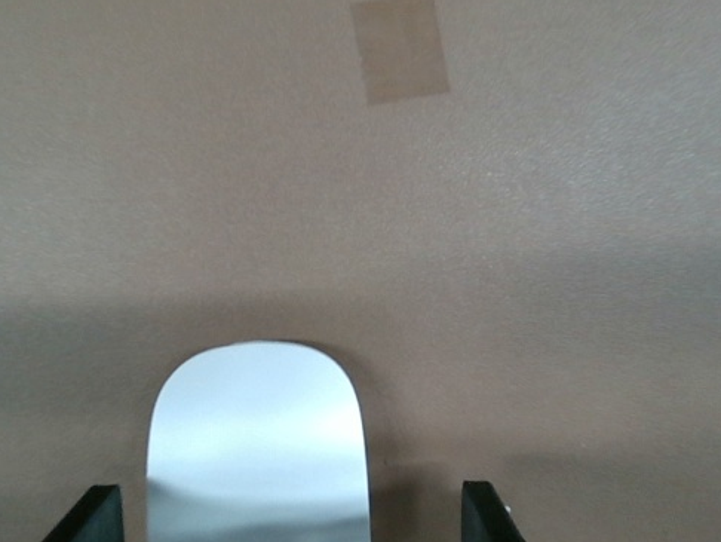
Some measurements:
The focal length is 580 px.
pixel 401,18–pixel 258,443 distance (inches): 4.9
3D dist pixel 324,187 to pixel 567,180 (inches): 2.8
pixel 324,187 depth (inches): 6.5
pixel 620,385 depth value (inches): 6.7
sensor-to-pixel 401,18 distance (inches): 6.5
